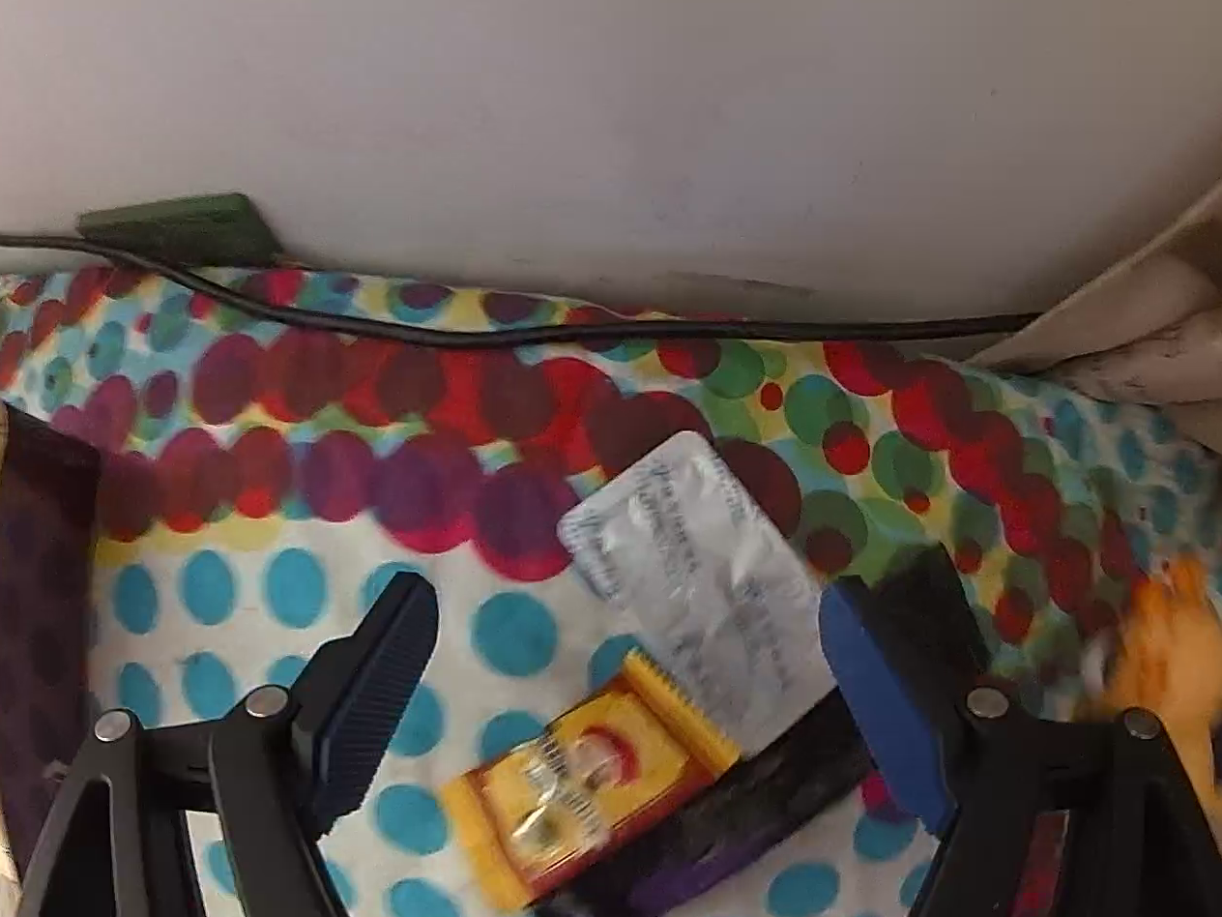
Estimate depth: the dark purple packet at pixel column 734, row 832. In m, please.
Along the camera's viewing axis, the dark purple packet at pixel column 734, row 832 is 0.125m out.

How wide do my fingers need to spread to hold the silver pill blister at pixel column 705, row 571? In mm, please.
The silver pill blister at pixel column 705, row 571 is approximately 45mm in width.

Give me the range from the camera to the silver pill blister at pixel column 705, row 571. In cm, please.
The camera sees the silver pill blister at pixel column 705, row 571 at a depth of 14.6cm.

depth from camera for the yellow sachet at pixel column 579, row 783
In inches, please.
In camera coordinates, the yellow sachet at pixel column 579, row 783 has a depth of 5.0in.

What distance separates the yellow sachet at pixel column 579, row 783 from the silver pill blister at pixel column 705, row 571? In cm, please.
The 3D distance between the yellow sachet at pixel column 579, row 783 and the silver pill blister at pixel column 705, row 571 comes to 6.4cm.

